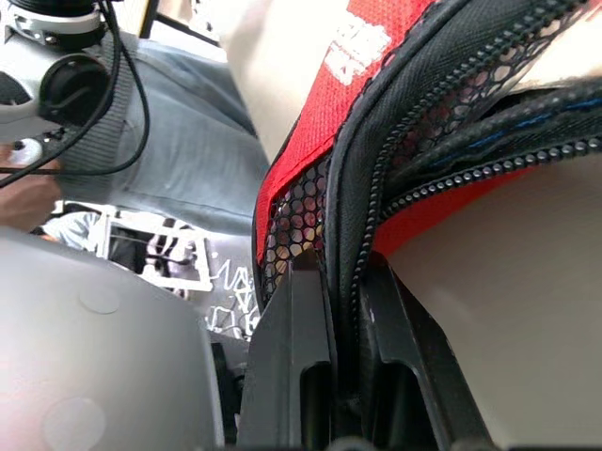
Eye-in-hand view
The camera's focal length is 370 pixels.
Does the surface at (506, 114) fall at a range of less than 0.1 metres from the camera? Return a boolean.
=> true
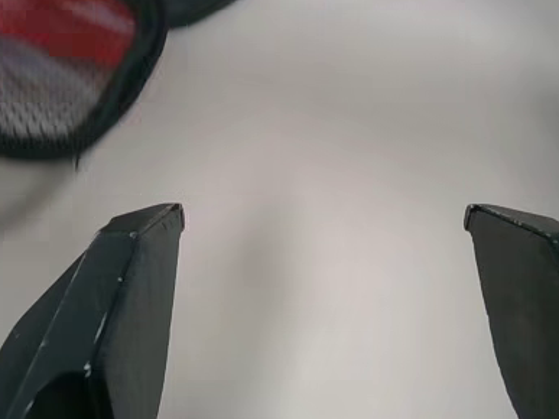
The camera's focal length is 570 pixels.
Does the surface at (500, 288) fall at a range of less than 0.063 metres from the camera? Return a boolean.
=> false
